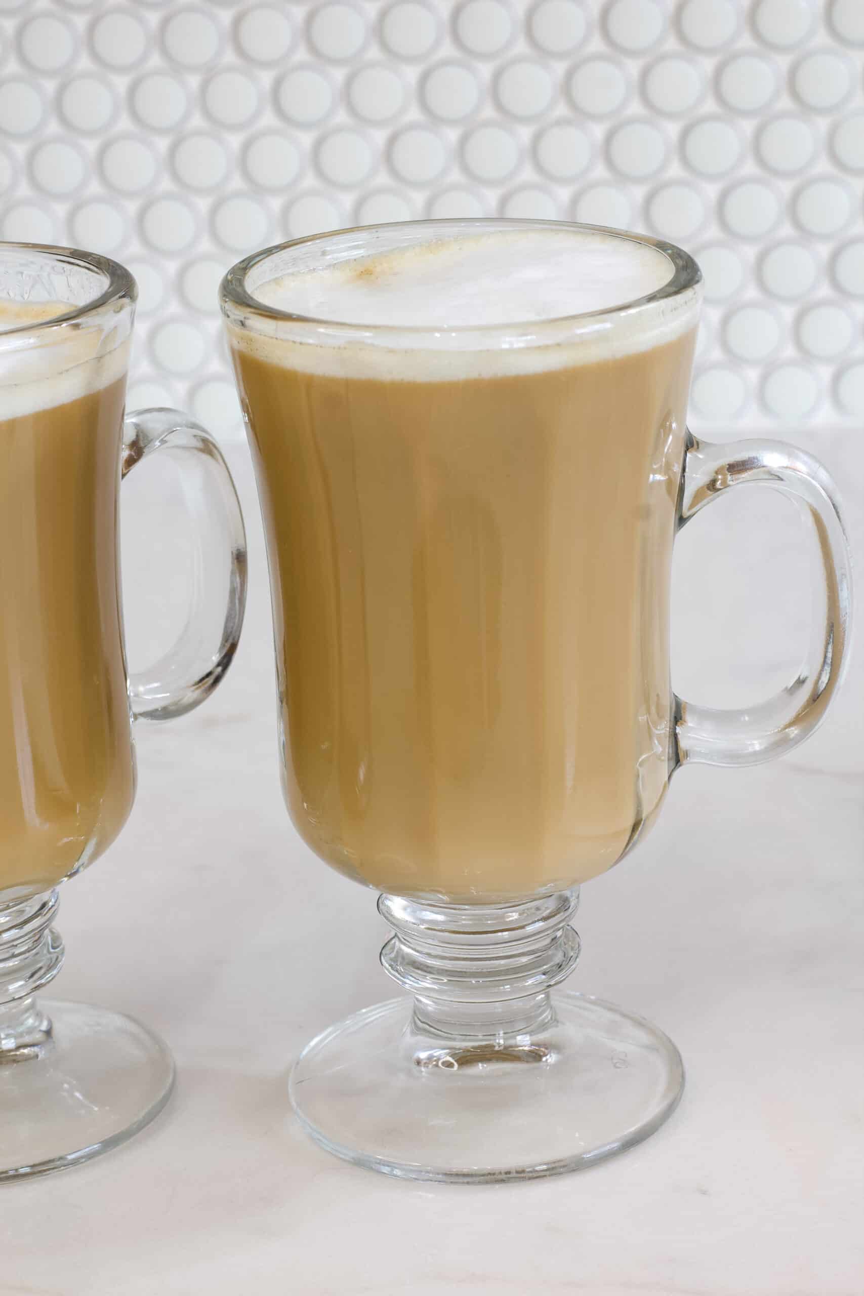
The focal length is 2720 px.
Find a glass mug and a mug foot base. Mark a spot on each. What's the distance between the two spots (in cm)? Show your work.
Glass mug: pixel (487, 674), depth ≈ 42.6 cm
Mug foot base: pixel (485, 1094), depth ≈ 46.5 cm
Gap in the image plane ≈ 7.2 cm
Depth gap = 46.5 - 42.6 = 3.9 cm
Straight-line distance = √(gap in the image plane² + depth gap²) = √(7.2² + 3.9²) = 8.2 cm
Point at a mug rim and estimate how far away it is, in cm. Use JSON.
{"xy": [526, 329], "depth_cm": 40.3}
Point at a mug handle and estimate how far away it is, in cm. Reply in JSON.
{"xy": [828, 608], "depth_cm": 45.5}
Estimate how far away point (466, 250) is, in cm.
46.7
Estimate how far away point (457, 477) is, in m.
0.41
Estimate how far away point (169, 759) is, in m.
0.60
